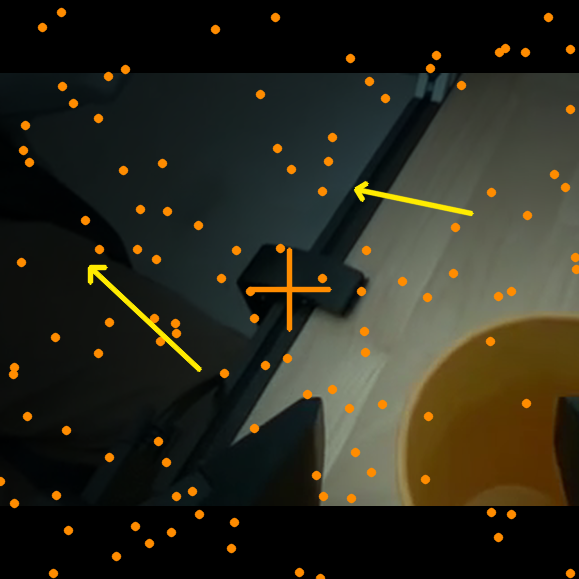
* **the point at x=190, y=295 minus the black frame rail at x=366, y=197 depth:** 105.9 cm
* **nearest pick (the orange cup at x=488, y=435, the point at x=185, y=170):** the orange cup at x=488, y=435
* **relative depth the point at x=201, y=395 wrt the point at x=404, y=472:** 12.7 cm
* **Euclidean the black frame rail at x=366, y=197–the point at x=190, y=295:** 109.3 cm
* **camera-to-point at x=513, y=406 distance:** 16.8 cm
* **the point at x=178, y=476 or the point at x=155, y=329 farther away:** the point at x=155, y=329
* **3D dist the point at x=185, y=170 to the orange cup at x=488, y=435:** 154.2 cm
